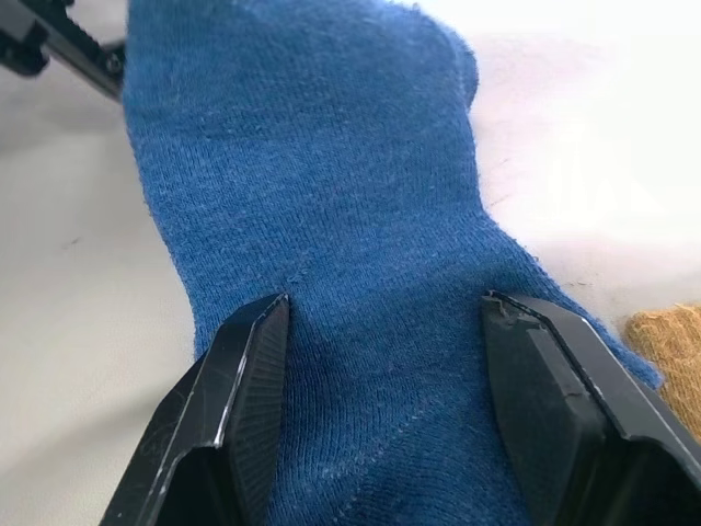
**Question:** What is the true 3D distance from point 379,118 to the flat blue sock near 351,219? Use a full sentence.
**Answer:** The direct distance between point 379,118 and the flat blue sock near 351,219 works out to 0.028 metres.

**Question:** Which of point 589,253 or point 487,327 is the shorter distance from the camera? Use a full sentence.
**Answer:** Looking at point 589,253 and point 487,327, the camera sits closer to point 487,327.

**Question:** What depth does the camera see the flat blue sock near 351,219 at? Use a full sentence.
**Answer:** Along the camera's viewing axis, the flat blue sock near 351,219 is 0.107 metres out.

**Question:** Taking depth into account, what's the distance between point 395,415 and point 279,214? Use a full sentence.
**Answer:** The straight-line distance between point 395,415 and point 279,214 is 0.054 metres.

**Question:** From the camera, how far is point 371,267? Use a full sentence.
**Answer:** Relative to the camera, point 371,267 sits at a depth of 0.102 metres.

